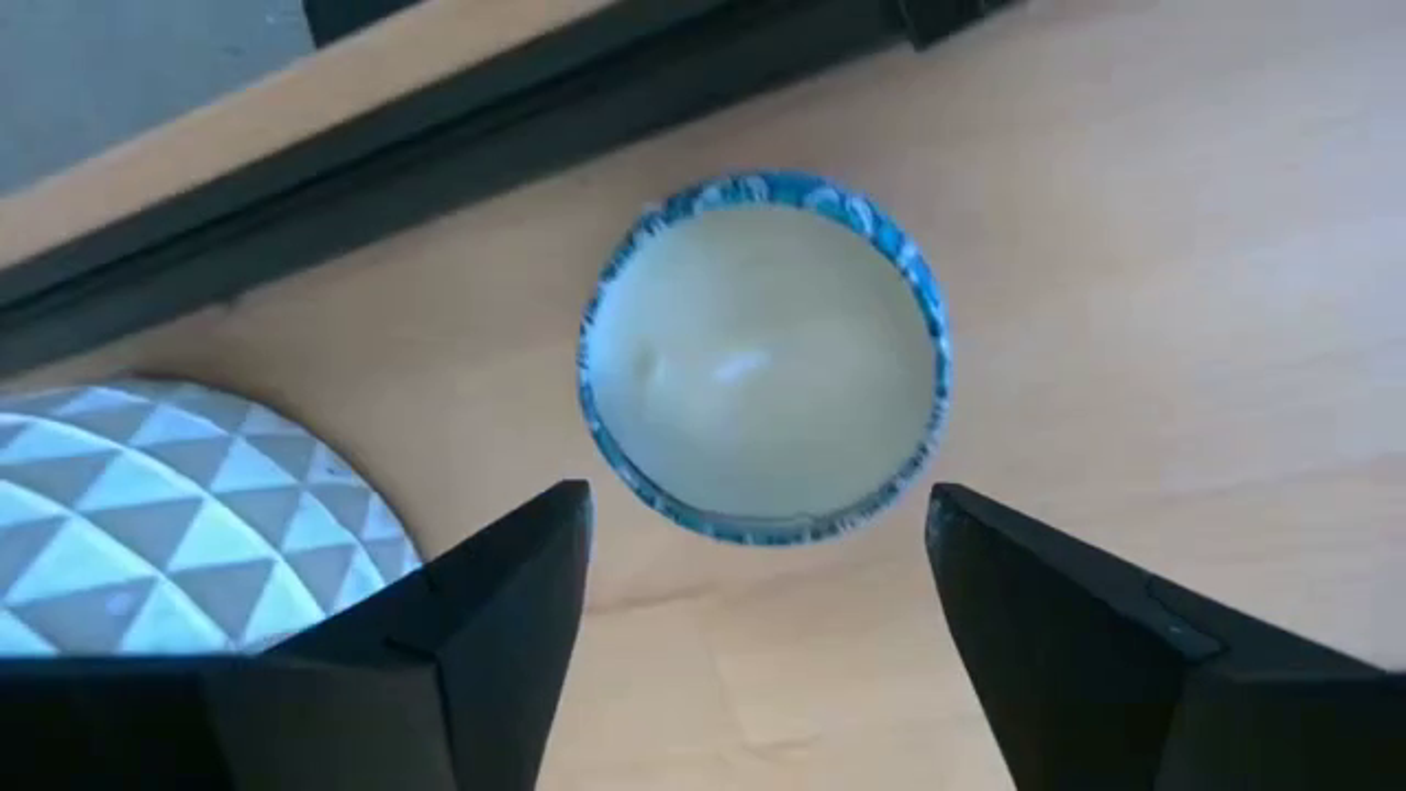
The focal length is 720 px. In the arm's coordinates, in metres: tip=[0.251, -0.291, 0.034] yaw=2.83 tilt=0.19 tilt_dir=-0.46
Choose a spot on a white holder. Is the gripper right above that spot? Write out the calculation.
White holder: at (765, 359)
Going straight down, the gripper lands at: (776, 477)
Offset right in the image: about -0.003 m
Offset up in the image: about 0.020 m
Image right, in the arm's axes = (cos(yaw), sin(yaw)) = (cos(2.83), sin(2.83)) = (-0.952, 0.307)
Image up, in the arm's axes = (-sin(yaw), cos(yaw)) = (-0.307, -0.952)
Move = offset right * image right + offset up * image up = -0.003 * (-0.952, 0.307) + 0.020 * (-0.307, -0.952) = (-0.003, -0.020) m
Target = tip + move = (0.251, -0.291) + (-0.003, -0.020) = (0.248, -0.311) m
Length of the move = sqrt((-0.003)^2 + (-0.020)^2) = 0.02022 m
Lined up (within 0.02 m)? 0.02022 >= 0.02, so no
